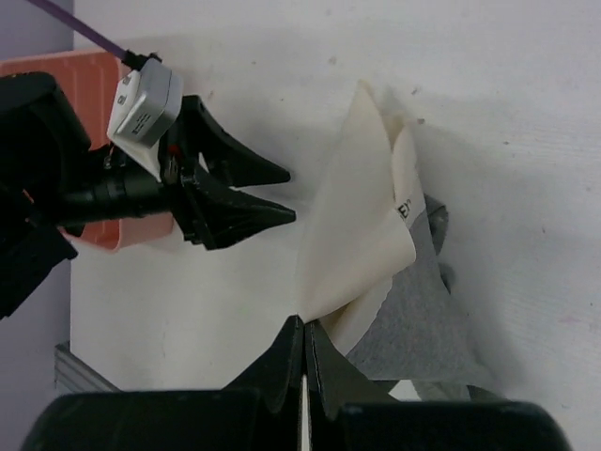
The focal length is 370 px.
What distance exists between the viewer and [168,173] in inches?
10.43

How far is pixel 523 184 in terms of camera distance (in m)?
0.29

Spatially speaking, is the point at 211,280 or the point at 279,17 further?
the point at 211,280

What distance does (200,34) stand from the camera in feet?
1.40

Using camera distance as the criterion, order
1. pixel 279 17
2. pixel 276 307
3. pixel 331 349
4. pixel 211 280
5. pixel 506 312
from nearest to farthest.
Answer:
1. pixel 331 349
2. pixel 506 312
3. pixel 279 17
4. pixel 276 307
5. pixel 211 280

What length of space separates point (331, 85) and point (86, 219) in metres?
0.25

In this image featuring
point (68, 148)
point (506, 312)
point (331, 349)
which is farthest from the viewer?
point (506, 312)

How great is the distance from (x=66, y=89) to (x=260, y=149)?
0.33 meters

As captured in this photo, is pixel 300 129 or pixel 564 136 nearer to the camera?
pixel 564 136

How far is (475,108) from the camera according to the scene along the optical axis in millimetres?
297

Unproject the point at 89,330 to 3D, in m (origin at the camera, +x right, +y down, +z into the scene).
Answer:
(-0.413, 0.187, 0.691)

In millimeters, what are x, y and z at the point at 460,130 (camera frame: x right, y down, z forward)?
(127, -84, 306)

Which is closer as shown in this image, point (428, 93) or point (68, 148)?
point (68, 148)

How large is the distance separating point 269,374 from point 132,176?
9.75 inches

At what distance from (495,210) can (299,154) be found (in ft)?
0.64

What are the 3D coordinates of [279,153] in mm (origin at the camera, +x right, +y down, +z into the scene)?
(-31, -84, 400)

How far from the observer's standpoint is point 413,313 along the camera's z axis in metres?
0.29

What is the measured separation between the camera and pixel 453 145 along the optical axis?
311 millimetres

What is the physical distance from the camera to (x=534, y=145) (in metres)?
0.28

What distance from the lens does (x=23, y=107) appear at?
23.0 cm

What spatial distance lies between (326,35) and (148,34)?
0.856ft

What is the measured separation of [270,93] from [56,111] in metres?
0.21

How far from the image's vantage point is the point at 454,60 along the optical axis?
11.75 inches
